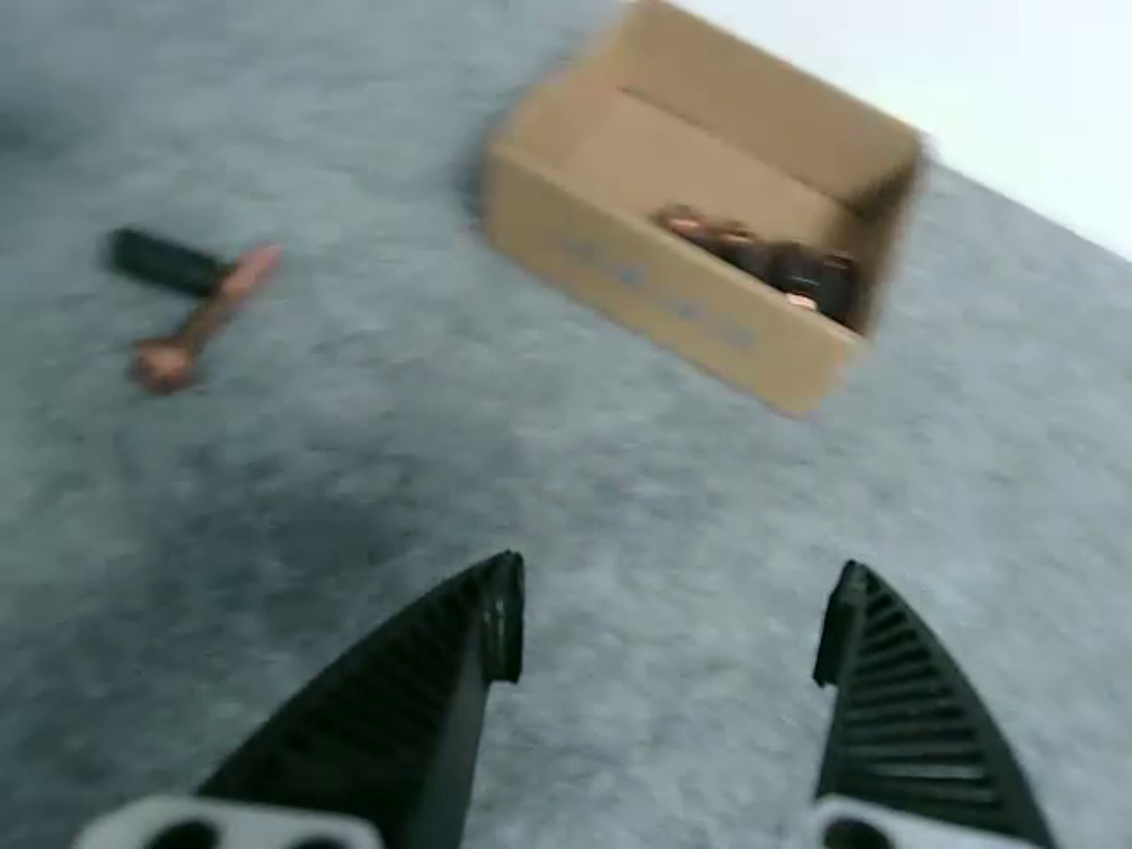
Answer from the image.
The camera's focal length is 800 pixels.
[request] how wide would u say the black sleeve is
[reply] Just about 0.017m.
[request] depth from camera for the black sleeve
[reply] 0.273m.
[request] Looking at this photo, what's the depth of the copper bolt?
[reply] The copper bolt sits about 0.268m away.
